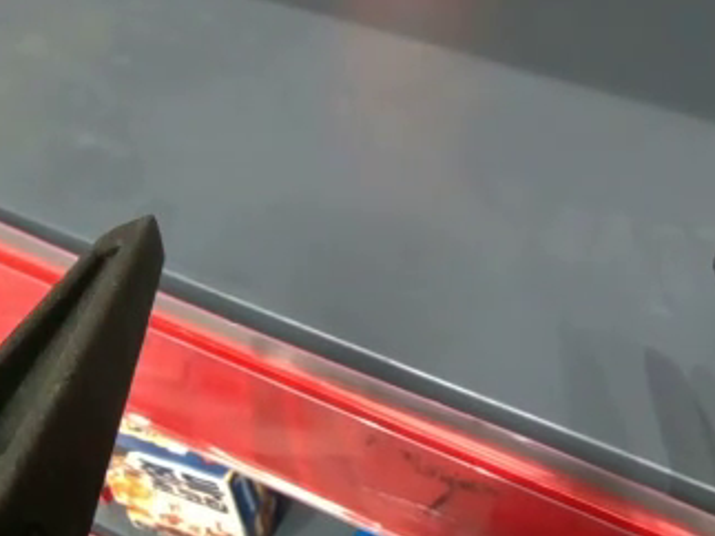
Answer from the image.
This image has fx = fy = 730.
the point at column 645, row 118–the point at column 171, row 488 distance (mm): 370
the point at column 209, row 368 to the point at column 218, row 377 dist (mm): 3
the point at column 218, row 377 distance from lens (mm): 193
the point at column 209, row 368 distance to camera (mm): 192
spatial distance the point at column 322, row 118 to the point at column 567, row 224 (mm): 86
